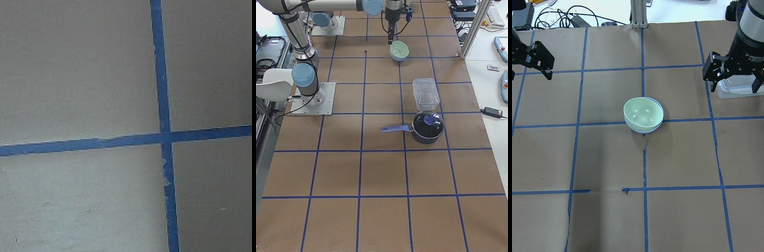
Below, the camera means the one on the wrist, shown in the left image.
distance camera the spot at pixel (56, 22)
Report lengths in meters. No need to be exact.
0.49 m
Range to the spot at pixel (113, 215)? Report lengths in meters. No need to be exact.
0.49 m
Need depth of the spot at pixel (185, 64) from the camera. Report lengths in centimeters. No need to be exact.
48 cm
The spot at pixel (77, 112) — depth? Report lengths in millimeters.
490 mm
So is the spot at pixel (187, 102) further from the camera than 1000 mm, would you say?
no
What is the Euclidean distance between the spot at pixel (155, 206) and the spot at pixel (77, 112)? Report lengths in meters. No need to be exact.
0.12 m
